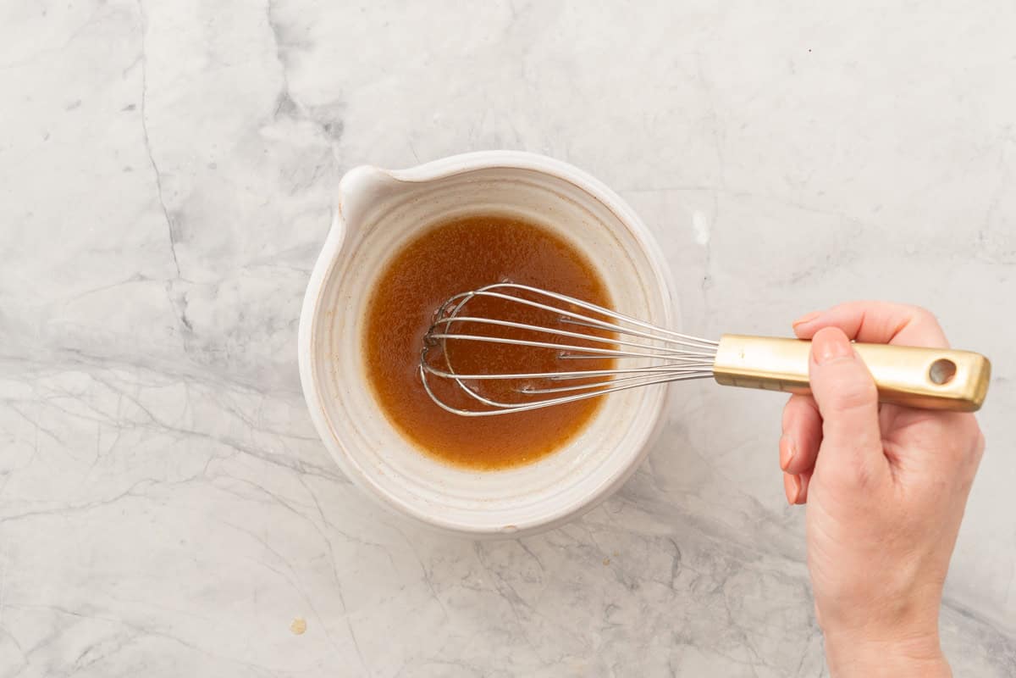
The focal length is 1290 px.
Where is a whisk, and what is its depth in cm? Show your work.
Pixel: (655, 356)
Opposite edges: (423, 343), (989, 376)
Apparent size = sqrt((989 - 423)^2 + (376 - 343)^2) = 567 px
Actual size ≈ 26.6 cm
Distance from the camera = focal length * actual size / apparent size = 1290 * 26.6 / 567 = 60.5 cm
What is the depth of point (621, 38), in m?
0.673
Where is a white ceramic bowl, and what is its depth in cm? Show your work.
Pixel: (342, 340)
Opposite edges: (464, 157), (486, 535)
Apparent size = sqrt((486 - 464)^2 + (535 - 157)^2) = 379 px
Actual size ≈ 18.1 cm
Distance from the camera = focal length * actual size / apparent size = 1290 * 18.1 / 379 = 61.6 cm
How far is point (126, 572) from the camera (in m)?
0.677
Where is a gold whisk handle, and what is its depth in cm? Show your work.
Pixel: (883, 365)
Opposite edges: (716, 358), (986, 381)
Apparent size = sqrt((986 - 716)^2 + (381 - 358)^2) = 271 px
Actual size ≈ 10.8 cm
Distance from the camera = focal length * actual size / apparent size = 1290 * 10.8 / 271 = 51.4 cm
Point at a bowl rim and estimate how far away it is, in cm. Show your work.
Pixel: (334, 258)
Opposite edges: (392, 508), (548, 157)
Apparent size = sqrt((548 - 392)^2 + (508 - 157)^2) = 384 px
Actual size ≈ 17.7 cm
Distance from the camera = focal length * actual size / apparent size = 1290 * 17.7 / 384 = 59.5 cm
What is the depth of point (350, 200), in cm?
57.5
